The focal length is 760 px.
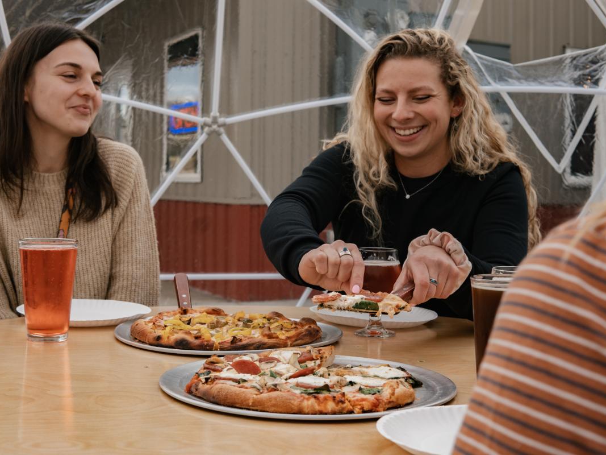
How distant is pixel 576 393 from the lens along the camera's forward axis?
2.04 ft

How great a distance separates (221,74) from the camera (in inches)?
283

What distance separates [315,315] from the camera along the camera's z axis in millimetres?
2615

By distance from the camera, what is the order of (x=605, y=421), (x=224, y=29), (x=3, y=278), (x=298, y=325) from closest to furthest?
(x=605, y=421)
(x=298, y=325)
(x=3, y=278)
(x=224, y=29)

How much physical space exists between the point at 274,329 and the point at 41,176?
1.87 meters

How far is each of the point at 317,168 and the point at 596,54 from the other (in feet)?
15.8

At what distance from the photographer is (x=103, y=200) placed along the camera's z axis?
3.62 m

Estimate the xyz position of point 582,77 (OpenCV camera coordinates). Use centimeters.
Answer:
(264, -142, 719)

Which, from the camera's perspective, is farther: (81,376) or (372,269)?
(372,269)

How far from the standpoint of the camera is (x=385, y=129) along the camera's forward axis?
332cm

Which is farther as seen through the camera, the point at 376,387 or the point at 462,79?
the point at 462,79

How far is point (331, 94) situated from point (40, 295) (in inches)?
213

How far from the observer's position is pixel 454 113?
339 centimetres

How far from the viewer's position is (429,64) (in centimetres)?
325

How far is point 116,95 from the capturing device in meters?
6.41

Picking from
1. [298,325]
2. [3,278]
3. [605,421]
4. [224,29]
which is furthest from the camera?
[224,29]

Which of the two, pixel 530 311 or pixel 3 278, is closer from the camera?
pixel 530 311

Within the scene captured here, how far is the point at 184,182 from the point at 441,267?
545cm

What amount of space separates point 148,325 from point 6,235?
149 centimetres

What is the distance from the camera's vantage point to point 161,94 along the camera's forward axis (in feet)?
22.2

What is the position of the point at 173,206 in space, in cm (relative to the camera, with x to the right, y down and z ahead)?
(-129, -21, 758)

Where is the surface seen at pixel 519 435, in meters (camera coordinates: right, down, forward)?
(0.18, 0.18, 0.65)

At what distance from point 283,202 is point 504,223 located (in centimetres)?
91
